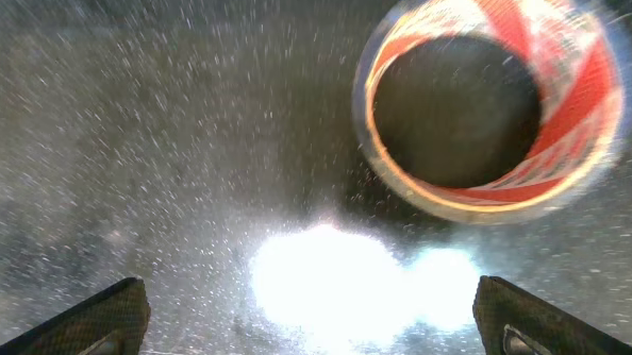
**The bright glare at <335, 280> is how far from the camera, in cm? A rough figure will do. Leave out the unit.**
19

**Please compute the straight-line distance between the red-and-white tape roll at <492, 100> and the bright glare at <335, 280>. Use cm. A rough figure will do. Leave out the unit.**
12

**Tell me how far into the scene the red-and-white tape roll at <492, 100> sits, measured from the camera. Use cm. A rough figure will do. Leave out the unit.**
17

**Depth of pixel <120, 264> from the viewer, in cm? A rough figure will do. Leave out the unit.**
22

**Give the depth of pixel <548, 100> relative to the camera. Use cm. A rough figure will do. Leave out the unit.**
16

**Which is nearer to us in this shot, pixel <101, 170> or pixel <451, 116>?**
pixel <451, 116>

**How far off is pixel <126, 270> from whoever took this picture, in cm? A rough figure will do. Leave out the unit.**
22

